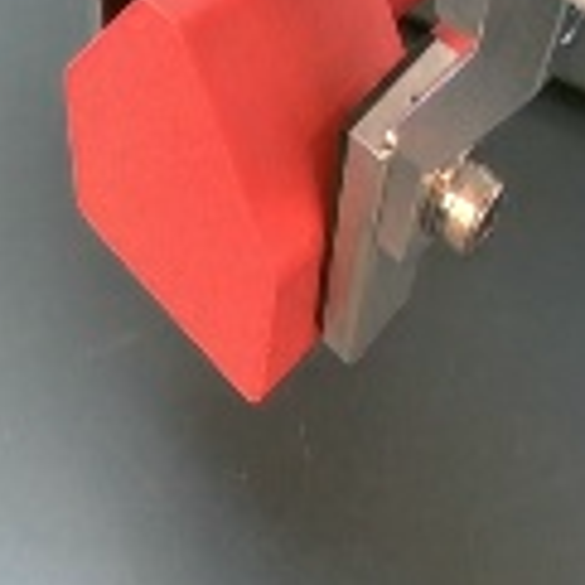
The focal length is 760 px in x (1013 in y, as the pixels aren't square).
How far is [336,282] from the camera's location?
121mm

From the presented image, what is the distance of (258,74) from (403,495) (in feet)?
0.360

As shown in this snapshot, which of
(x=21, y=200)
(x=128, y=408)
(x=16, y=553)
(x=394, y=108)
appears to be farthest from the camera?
(x=21, y=200)

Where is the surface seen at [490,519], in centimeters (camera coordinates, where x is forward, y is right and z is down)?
(19.6, 5.0, 4.3)

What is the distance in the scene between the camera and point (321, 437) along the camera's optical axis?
7.91 inches

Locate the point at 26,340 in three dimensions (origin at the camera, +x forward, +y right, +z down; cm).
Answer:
(20.3, -7.4, 1.0)

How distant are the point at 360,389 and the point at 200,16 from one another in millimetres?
117

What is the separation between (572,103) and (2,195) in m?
0.191

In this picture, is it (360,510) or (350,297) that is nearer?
(350,297)

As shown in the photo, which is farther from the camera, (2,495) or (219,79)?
(2,495)

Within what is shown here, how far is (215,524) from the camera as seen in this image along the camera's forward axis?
18.6 cm

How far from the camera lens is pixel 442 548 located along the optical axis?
19.1 cm

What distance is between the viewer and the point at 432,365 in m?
0.216

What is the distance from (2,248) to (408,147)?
0.152m

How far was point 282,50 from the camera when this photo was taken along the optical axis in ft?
0.379

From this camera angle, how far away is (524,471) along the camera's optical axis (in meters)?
0.203

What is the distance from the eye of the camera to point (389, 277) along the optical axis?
0.122m

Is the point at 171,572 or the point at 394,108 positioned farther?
the point at 171,572

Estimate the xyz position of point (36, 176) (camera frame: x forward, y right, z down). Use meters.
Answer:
(0.231, -0.080, -0.027)

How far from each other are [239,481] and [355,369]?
0.042 m

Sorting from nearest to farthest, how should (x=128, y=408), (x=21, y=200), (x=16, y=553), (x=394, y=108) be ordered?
(x=394, y=108)
(x=16, y=553)
(x=128, y=408)
(x=21, y=200)

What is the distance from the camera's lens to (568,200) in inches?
9.83
